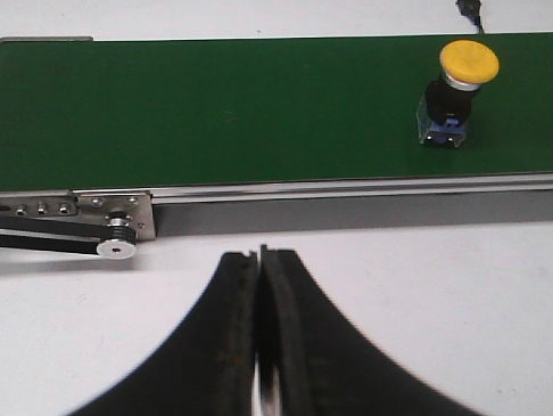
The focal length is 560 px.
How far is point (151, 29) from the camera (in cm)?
58.1
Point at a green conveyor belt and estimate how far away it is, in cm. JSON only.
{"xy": [172, 113], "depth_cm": 42.7}
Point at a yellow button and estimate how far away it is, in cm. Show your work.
Position in the image: (468, 62)
Edge pixels: (440, 62), (498, 62)
Size in the image = 498 - 440 = 58 px
True size: about 3.8 cm
Distance from the camera = focal length * true size / size in the image = 560 * 3.8 / 58 = 36.7 cm
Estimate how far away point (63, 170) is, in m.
0.39
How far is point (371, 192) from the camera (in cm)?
41.3
